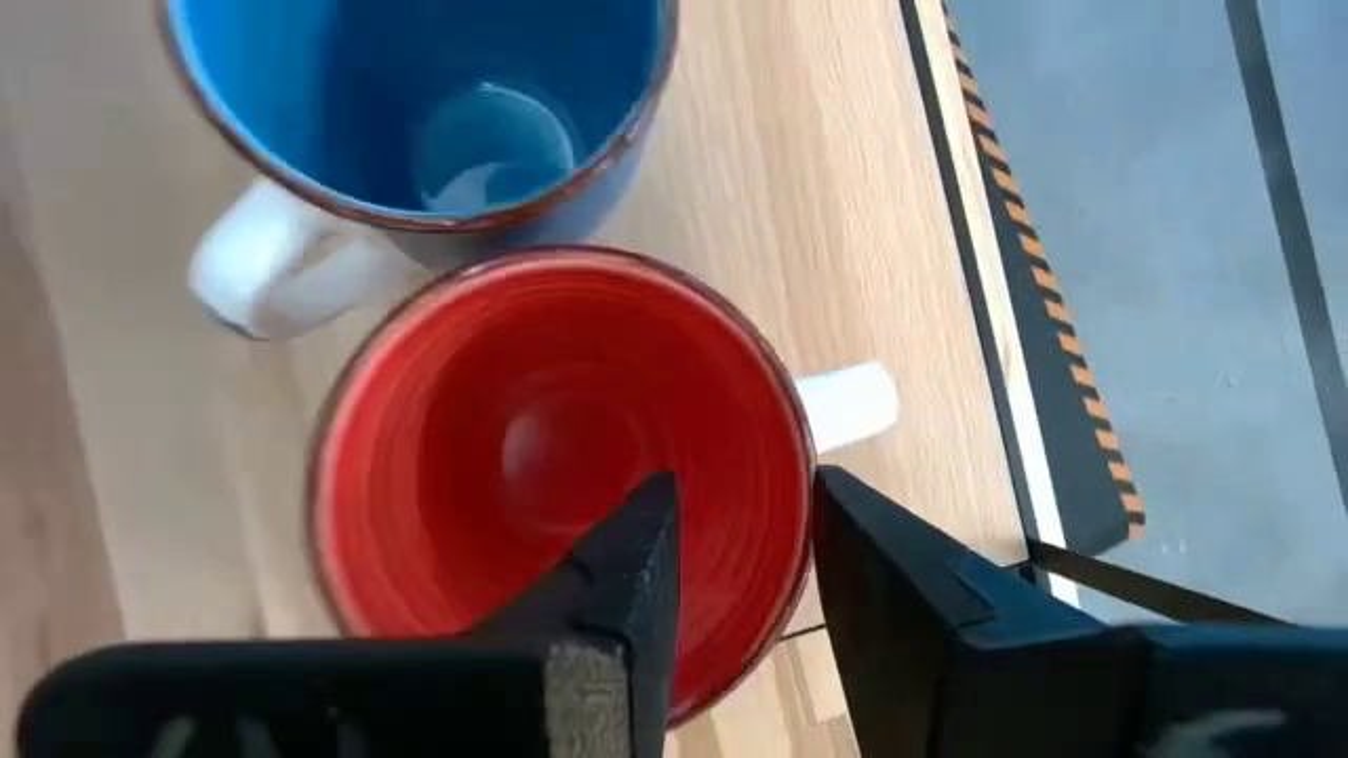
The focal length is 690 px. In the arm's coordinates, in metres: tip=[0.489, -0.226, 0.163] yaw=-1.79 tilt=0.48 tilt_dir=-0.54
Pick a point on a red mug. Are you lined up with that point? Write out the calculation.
Red mug: pixel (569, 375)
Spot straight below the gripper: (731, 489)
Gap right in the picture ≈ -0.030 m
Gap up in the picture ≈ 0.023 m
Picture right, in the arm's axes = (cos(yaw), sin(yaw)) = (cos(-1.79), sin(-1.79)) = (-0.217, -0.976)
Picture up, in the arm's axes = (-sin(yaw), cos(yaw)) = (0.976, -0.217)
Move = gap right × picture right + gap up × picture up = -0.030 × (-0.217, -0.976) + 0.023 × (0.976, -0.217) = (0.029, 0.024) m
Goal = tip + move = (0.489, -0.226) + (0.029, 0.024) = (0.518, -0.202) m
Distance to move = √(0.029² + 0.024²) = 0.038 m
Lined up (within 0.02 m)? 0.038 ≥ 0.02, so no
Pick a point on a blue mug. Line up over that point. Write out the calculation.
Blue mug: pixel (437, 118)
Spot straight below the gripper: (731, 489)
Gap right in the picture ≈ -0.072 m
Gap up in the picture ≈ 0.107 m
Picture right, in the arm's axes = (cos(yaw), sin(yaw)) = (cos(-1.79), sin(-1.79)) = (-0.217, -0.976)
Picture up, in the arm's axes = (-sin(yaw), cos(yaw)) = (0.976, -0.217)
Move = gap right × picture right + gap up × picture up = -0.072 × (-0.217, -0.976) + 0.107 × (0.976, -0.217) = (0.120, 0.047) m
Goal = tip + move = (0.489, -0.226) + (0.120, 0.047) = (0.609, -0.179) m
Distance to move = √(0.120² + 0.047²) = 0.129 m
Lined up already (within 0.02 m)? 0.129 ≥ 0.02, so no
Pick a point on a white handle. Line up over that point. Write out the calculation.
White handle: pixel (274, 295)
Spot straight below the gripper: (731, 489)
Gap right in the picture ≈ -0.088 m
Gap up in the picture ≈ 0.037 m
Picture right, in the arm's axes = (cos(yaw), sin(yaw)) = (cos(-1.79), sin(-1.79)) = (-0.217, -0.976)
Picture up, in the arm's axes = (-sin(yaw), cos(yaw)) = (0.976, -0.217)
Move = gap right × picture right + gap up × picture up = -0.088 × (-0.217, -0.976) + 0.037 × (0.976, -0.217) = (0.055, 0.078) m
Goal = tip + move = (0.489, -0.226) + (0.055, 0.078) = (0.544, -0.148) m
Distance to move = √(0.055² + 0.078²) = 0.095 m
Lined up already (within 0.02 m)? 0.095 ≥ 0.02, so no
